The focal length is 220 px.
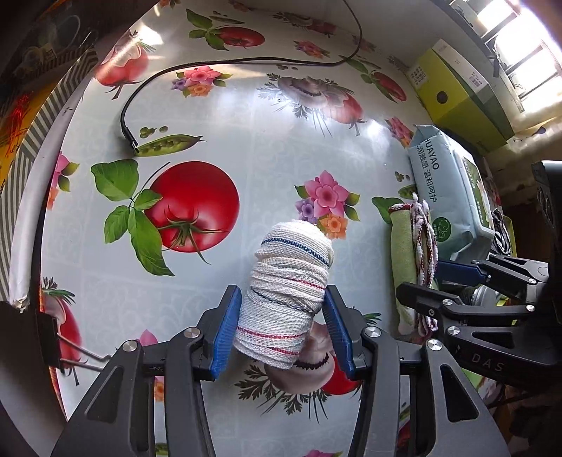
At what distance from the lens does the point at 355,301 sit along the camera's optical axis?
6.22 inches

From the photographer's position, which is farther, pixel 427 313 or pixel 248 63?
pixel 248 63

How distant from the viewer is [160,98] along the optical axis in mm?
147

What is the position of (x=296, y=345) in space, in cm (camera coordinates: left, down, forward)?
(-0.9, 5.7, 10.2)

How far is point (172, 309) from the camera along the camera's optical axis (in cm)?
12.4

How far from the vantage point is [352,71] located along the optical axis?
233 millimetres

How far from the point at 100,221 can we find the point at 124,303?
62 millimetres

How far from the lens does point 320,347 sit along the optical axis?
143 millimetres

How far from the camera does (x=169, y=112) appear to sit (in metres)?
0.147

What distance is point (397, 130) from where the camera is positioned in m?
0.223

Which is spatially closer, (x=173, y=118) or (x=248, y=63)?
(x=173, y=118)

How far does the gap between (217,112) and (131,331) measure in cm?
18.5

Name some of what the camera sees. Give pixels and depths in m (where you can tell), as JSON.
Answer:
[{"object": "tomato-and-flower printed oilcloth table", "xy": [246, 141], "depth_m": 0.161}, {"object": "black cable", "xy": [229, 61]}]

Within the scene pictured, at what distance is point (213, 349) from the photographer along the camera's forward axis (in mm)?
70

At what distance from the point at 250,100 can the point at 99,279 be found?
19.5cm

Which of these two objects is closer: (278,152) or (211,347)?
(211,347)

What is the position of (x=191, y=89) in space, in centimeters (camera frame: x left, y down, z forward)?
(8.3, -13.8, 15.7)

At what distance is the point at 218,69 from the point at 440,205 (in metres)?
0.265
